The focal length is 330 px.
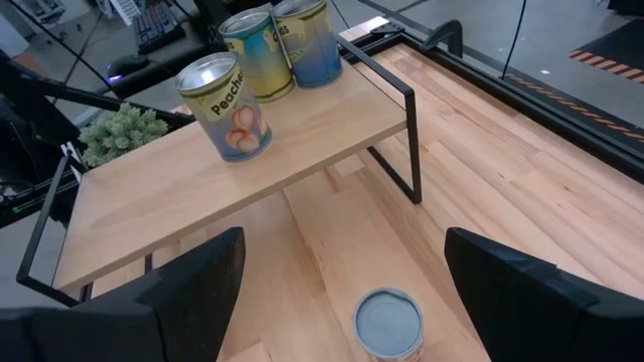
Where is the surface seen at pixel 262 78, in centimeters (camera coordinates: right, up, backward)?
(-7.2, 13.2, -41.4)

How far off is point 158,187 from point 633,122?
1960mm

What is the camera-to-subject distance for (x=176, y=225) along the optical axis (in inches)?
13.01

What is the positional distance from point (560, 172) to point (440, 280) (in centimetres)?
22.1

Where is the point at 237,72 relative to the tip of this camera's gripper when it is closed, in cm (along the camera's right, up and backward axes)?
(-9.1, 12.8, -21.5)

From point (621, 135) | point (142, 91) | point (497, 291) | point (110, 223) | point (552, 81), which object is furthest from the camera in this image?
point (552, 81)

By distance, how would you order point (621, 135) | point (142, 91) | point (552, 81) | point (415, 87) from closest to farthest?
point (415, 87), point (142, 91), point (621, 135), point (552, 81)

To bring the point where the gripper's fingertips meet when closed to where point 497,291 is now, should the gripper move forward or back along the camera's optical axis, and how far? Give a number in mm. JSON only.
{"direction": "back", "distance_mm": 28}

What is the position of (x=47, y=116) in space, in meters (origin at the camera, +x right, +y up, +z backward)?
(-0.499, 0.123, -0.596)

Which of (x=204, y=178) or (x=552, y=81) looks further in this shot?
(x=552, y=81)

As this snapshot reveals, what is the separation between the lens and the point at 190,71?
0.34m

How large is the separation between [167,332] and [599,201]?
478 mm

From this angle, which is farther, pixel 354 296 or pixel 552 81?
pixel 552 81

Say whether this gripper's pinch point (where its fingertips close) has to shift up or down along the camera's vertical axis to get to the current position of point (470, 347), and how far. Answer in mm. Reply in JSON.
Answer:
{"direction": "down", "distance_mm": 142}

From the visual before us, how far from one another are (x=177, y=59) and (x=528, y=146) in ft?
3.03

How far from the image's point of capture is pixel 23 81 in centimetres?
55.3

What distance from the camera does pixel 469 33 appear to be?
2.40 m

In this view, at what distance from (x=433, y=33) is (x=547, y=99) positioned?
4.680 ft

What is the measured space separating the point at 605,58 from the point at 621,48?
124 mm

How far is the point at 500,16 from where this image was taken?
244.2 cm

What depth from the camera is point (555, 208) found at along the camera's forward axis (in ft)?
1.27

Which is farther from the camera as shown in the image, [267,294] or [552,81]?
[552,81]

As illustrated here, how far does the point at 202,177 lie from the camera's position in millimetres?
372

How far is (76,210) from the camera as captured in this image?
1.302ft

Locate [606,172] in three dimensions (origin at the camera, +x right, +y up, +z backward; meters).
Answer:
(0.357, 0.013, -0.402)

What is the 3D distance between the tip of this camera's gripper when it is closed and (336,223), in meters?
0.35

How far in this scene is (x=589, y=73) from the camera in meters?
1.75
